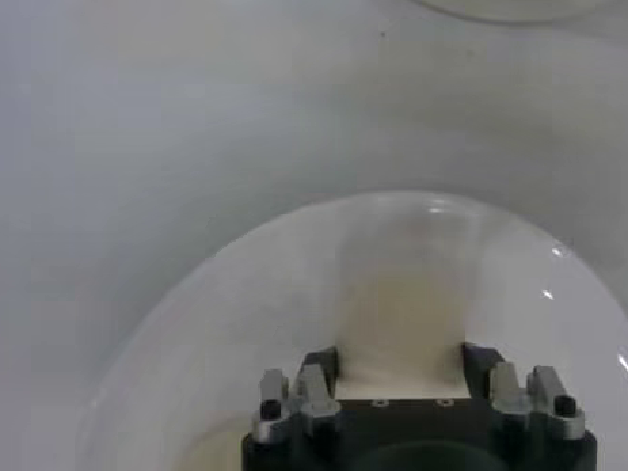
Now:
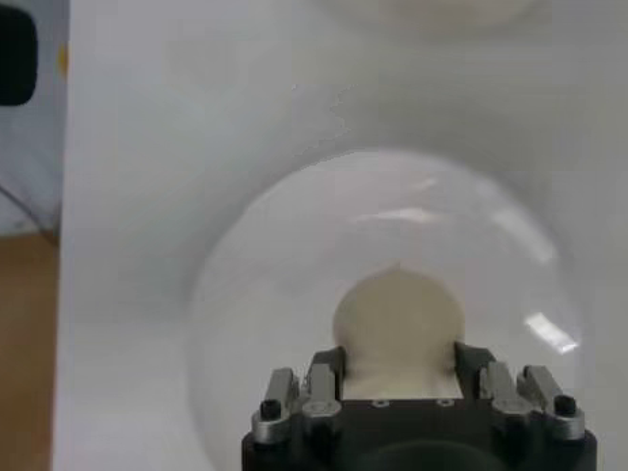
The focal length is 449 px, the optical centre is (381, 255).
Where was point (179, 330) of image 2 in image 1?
[80, 449]
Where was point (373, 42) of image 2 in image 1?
[398, 22]
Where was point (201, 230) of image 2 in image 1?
[121, 297]
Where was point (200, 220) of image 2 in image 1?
[119, 282]
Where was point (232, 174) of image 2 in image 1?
[173, 213]
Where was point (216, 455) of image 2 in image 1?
out of view
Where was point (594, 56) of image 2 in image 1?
out of view
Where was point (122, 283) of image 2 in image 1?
out of view
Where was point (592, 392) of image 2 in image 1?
out of view
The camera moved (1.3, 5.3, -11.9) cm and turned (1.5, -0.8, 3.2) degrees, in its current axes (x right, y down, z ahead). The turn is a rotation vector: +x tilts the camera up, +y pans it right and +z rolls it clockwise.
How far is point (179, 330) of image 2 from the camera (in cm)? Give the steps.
In image 1: (80, 449)
Lens distortion: small
With the camera's turn undone = (80, 449) rotated by (-1.5, 0.8, -3.2) degrees = (97, 478)
Shift in y = 478 - 330 = 148 px
Pixels from centre = 478 - 255 = 223 px
Depth = (focal length * move down - pixels from centre * move ahead) / shift = (449 * 5.3 - 223 * (-11.9)) / 148 = (2379.7 - (-2653.7)) / 148 = 5033.4 / 148 = 34.0 cm
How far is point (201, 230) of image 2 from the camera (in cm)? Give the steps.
In image 1: (121, 297)
Lens distortion: small
With the camera's turn undone = (121, 297) rotated by (-1.5, 0.8, -3.2) degrees = (132, 323)
Shift in y = 323 - 230 = 93 px
Pixels from centre = 323 - 255 = 68 px
Depth = (focal length * move down - pixels from centre * move ahead) / shift = (449 * 5.3 - 68 * (-11.9)) / 93 = (2379.7 - (-809.2)) / 93 = 3188.9 / 93 = 34.3 cm
